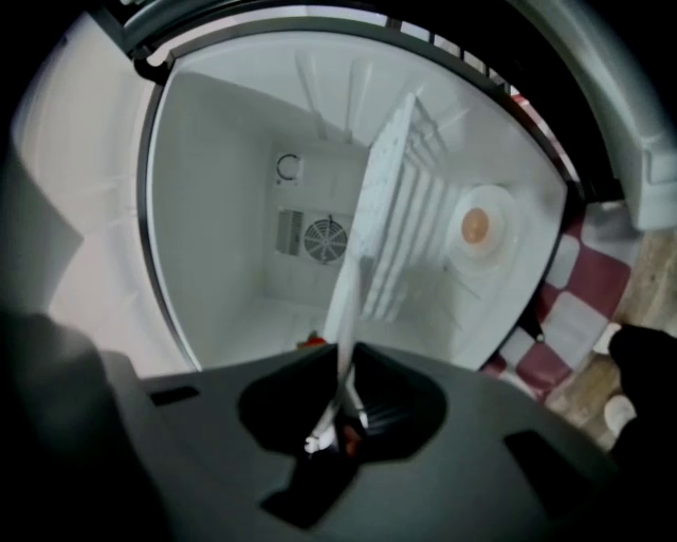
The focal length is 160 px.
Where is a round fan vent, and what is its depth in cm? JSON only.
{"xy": [325, 239], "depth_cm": 29.2}
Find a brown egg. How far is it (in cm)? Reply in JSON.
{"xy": [476, 220], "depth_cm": 19.9}
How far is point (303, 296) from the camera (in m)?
0.354
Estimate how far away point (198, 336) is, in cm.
15.9
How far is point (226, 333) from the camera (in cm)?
22.7
